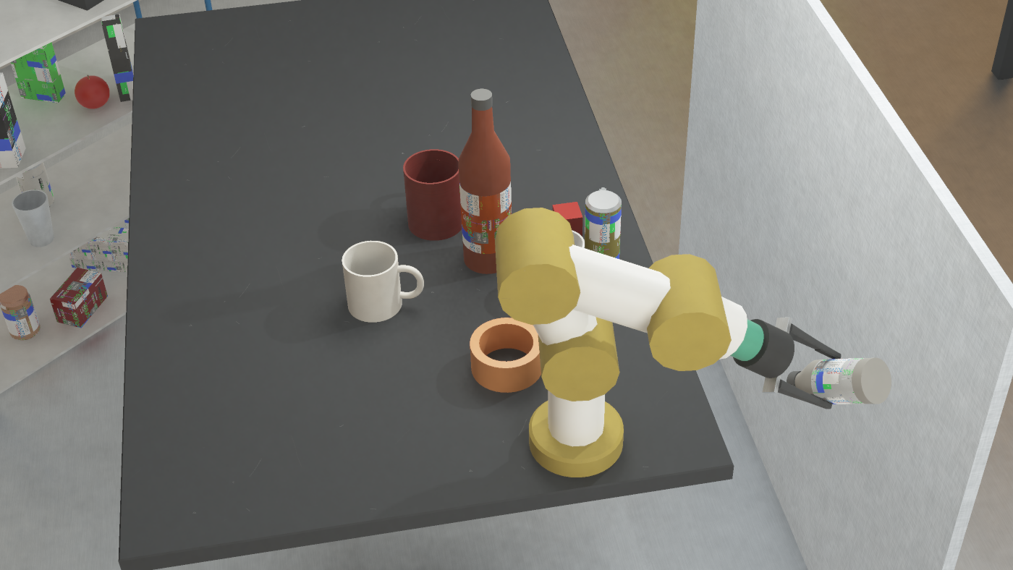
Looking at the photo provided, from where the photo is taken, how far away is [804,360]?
2.59 metres

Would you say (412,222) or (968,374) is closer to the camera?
(968,374)

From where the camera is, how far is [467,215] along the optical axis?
2103 millimetres

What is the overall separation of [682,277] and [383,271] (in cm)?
59.7

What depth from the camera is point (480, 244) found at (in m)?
2.13

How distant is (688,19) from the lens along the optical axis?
427.4 cm

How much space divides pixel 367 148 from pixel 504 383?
628 millimetres

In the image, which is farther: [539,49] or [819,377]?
[539,49]

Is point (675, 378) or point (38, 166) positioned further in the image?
point (38, 166)

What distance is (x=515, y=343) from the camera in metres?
2.03

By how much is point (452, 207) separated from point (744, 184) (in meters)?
0.83

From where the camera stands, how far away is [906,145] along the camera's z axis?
2.02 metres

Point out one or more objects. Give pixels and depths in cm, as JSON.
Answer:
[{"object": "mug", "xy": [433, 194], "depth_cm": 216.8}]

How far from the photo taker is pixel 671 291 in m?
1.66

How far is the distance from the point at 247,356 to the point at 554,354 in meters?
0.54

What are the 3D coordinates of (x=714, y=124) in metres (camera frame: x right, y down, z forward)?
(0.435, -0.335, 2.970)

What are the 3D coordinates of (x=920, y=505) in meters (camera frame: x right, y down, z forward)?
(0.626, 0.334, 2.145)

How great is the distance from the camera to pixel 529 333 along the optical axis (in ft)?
6.56
